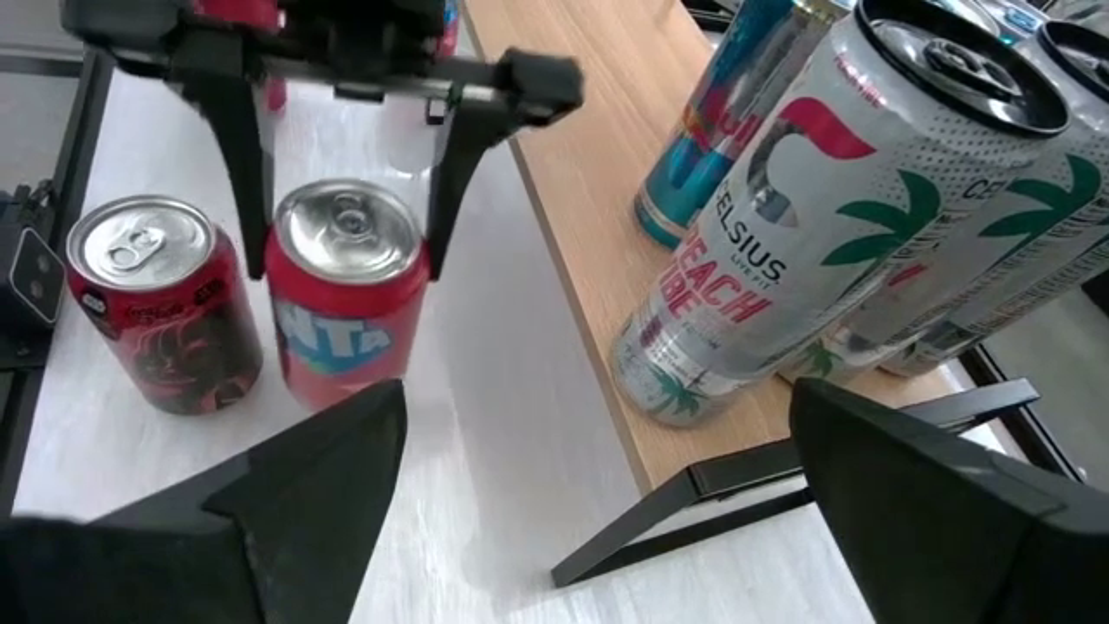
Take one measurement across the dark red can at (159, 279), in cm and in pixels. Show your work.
Actual span ≈ 12.6 cm
Edges: (105, 203), (243, 396)
Span in the image = √((243 - 105)² + (396 - 203)²) = 237 px
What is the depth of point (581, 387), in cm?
40.9
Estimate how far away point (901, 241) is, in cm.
13.9
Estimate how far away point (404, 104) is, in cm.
52.5
